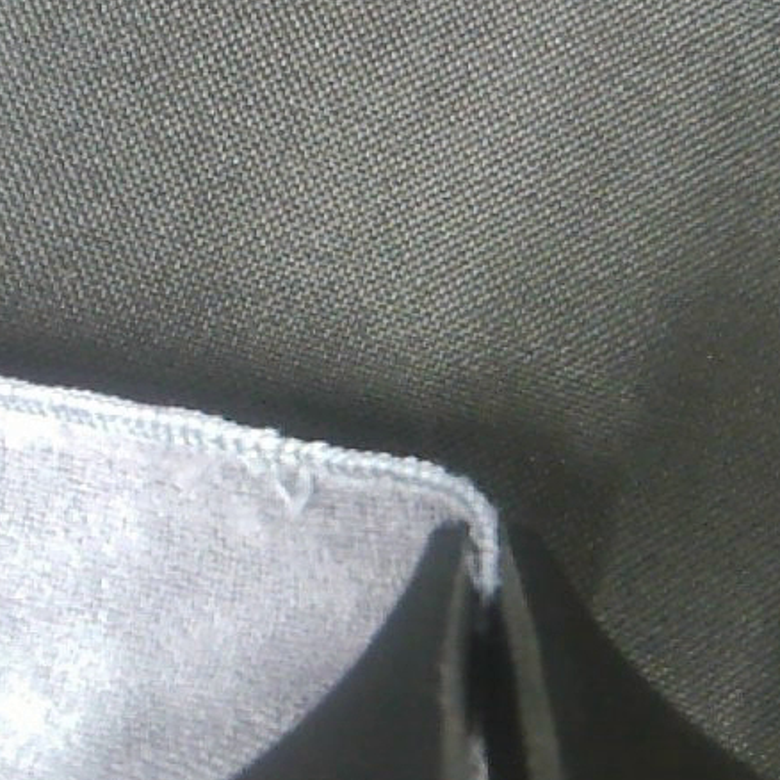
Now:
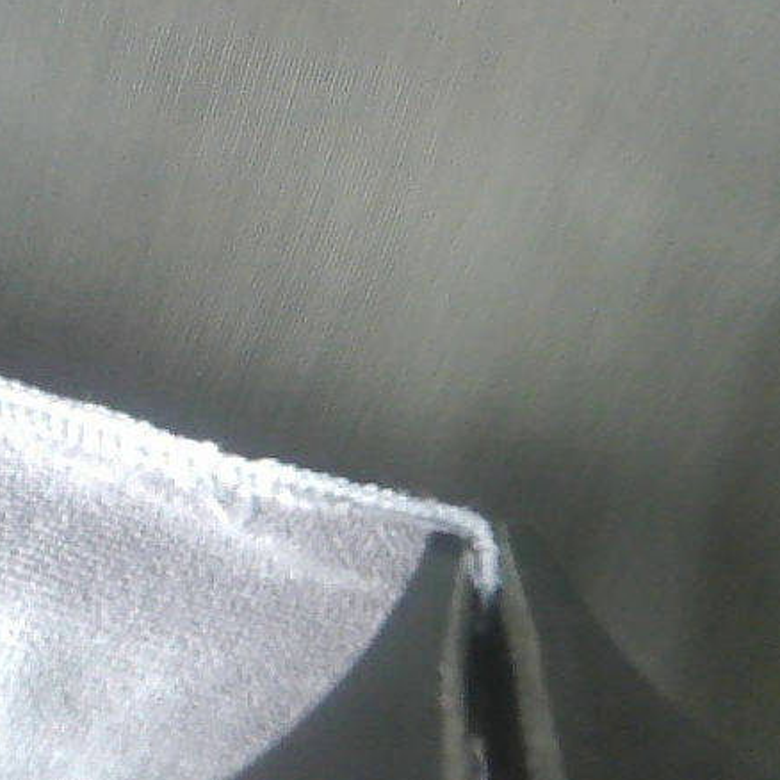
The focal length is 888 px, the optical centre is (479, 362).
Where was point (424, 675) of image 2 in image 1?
on the gripper
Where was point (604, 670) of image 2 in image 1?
on the gripper
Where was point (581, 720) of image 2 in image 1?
on the gripper
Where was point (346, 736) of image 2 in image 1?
on the gripper
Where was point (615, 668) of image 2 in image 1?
on the gripper
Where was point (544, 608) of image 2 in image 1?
on the gripper
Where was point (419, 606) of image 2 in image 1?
on the gripper
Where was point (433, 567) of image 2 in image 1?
on the gripper
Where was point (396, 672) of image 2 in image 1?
on the gripper
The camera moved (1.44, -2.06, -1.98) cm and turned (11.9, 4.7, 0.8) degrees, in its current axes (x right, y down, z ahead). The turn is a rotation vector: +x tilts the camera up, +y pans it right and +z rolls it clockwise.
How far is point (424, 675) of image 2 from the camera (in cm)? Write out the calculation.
Match in image 1: it moves with the camera, so can't triangulate
Depth ≈ 8.0 cm
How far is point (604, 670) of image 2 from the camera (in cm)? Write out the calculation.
Match in image 1: it moves with the camera, so can't triangulate
Depth ≈ 8.2 cm
